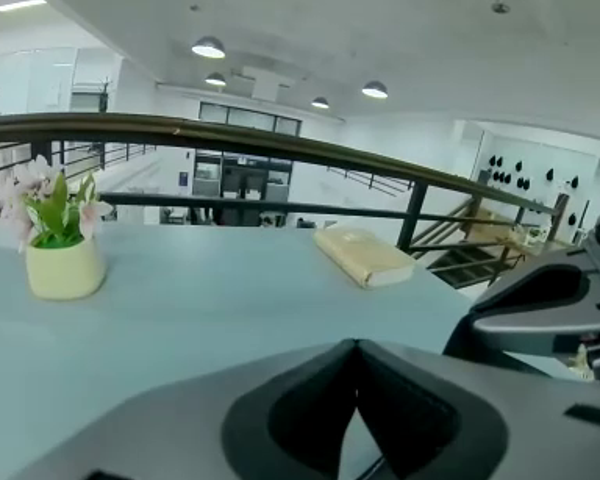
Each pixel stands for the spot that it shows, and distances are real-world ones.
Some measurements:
Length of the straight line joining the spot at pixel (280, 122) and the spot at pixel (377, 268)? A rough figure will do. Tell me briefly.
Answer: Roughly 7.6 m.
In this picture, how far from the camera is the spot at pixel (280, 122)? A rough figure will do. Tell me briefly.
Answer: 7.0 m.
The spot at pixel (524, 238) is less than 2.6 m from camera, true? Reply YES or NO.
Answer: YES
Which is closer to the camera if you compare the spot at pixel (377, 268) and the spot at pixel (239, 166)? Answer in a sentence.
Answer: That would be the spot at pixel (377, 268).
Is the spot at pixel (447, 35) or is the spot at pixel (203, 164) the farther one from the camera? Answer in a sentence.
Answer: That would be the spot at pixel (203, 164).
What's the z-distance of the spot at pixel (416, 121) from the camera? A rough figure will do. Tell me briefly.
Answer: Approximately 4.5 m.
Tell me how far it is between the spot at pixel (203, 164) and the spot at pixel (416, 121). A rough figure will do. Answer in a sentence.
Answer: My estimate is 6.2 m.
